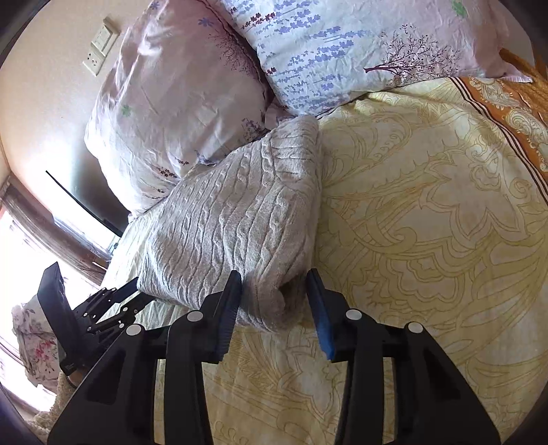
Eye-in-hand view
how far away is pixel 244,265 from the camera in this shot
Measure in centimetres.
13.2 cm

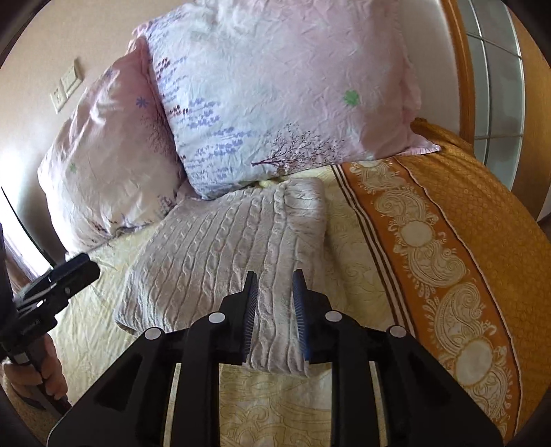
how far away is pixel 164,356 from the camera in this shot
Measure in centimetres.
5.9 cm

